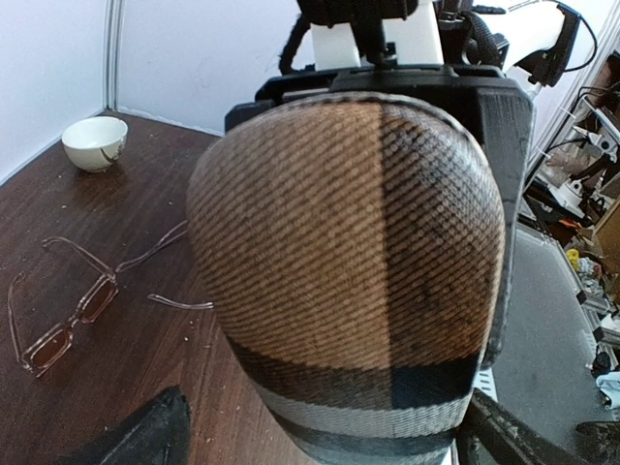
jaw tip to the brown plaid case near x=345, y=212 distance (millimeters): 73
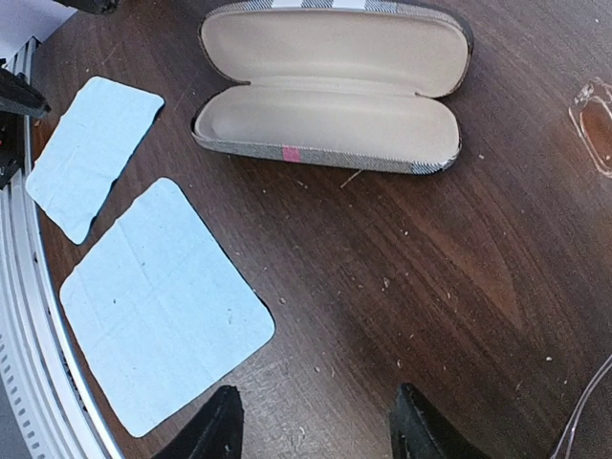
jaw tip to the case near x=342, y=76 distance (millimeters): 176
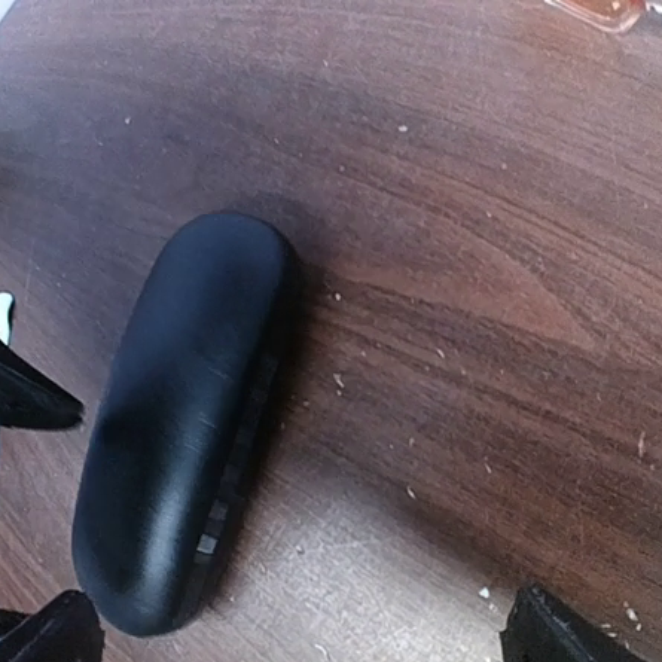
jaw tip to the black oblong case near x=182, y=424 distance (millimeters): 80
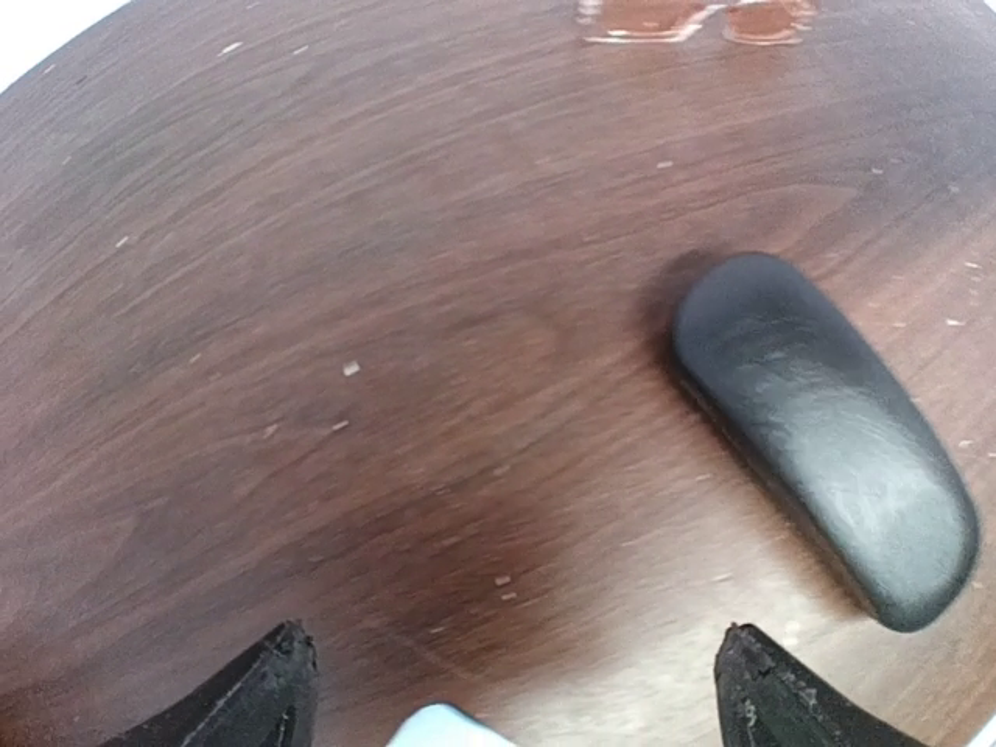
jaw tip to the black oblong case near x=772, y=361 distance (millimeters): 124
